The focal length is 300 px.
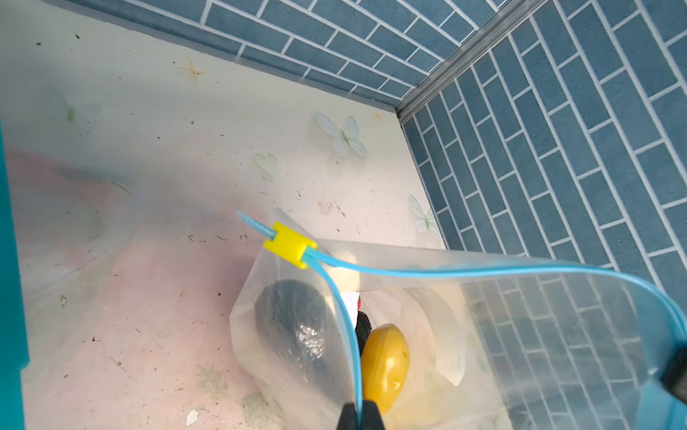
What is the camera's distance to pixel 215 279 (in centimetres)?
31.9

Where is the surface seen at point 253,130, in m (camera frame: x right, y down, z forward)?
(-0.124, -0.105, 0.430)

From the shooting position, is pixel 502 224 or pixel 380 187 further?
pixel 502 224

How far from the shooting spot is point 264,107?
461mm

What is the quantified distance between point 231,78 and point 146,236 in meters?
0.247

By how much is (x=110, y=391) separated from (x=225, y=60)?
0.399 m

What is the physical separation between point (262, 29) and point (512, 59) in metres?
0.478

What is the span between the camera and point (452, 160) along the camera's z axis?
2.310 ft

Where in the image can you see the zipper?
[449,275]

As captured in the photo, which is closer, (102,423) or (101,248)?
(102,423)

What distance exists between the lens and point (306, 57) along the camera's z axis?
542 mm

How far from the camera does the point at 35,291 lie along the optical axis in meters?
0.235

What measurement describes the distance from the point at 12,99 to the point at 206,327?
0.809ft

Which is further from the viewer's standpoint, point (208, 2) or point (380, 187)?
point (380, 187)

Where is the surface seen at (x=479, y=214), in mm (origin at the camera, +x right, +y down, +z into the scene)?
(312, 4, 663)

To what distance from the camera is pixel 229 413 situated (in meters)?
0.276

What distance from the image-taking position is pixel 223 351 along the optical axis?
295 mm

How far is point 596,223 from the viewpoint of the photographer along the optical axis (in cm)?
51.0
